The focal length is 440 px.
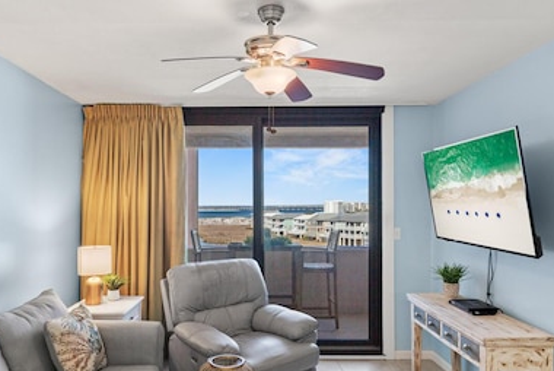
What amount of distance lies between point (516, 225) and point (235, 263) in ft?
6.71

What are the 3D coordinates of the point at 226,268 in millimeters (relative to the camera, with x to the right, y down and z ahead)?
(-428, 689, 3565)

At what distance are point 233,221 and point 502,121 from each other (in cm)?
240

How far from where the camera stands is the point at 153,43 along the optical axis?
2525 millimetres

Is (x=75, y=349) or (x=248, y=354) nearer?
(x=75, y=349)

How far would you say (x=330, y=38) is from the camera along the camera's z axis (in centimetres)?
258

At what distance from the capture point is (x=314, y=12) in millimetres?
2213

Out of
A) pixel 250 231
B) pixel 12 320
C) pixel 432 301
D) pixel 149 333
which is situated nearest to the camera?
pixel 12 320

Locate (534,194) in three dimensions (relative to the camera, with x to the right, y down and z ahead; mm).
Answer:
(1564, 66, 2835)

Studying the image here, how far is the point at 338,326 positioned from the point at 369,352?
1.33ft

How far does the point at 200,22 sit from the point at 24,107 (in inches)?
60.8

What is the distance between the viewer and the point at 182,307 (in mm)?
3232

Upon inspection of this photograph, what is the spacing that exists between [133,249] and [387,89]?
262 cm

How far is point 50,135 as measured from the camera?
131 inches

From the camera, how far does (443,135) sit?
4142 mm

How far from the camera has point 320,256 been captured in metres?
4.51

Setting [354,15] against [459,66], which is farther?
[459,66]

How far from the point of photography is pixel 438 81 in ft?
11.5

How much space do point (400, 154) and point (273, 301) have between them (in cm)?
191

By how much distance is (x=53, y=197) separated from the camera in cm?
334

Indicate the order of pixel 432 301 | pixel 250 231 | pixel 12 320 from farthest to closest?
pixel 250 231
pixel 432 301
pixel 12 320

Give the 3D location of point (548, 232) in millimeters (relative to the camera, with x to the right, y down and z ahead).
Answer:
(1582, 286, 2707)

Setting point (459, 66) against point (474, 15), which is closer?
point (474, 15)
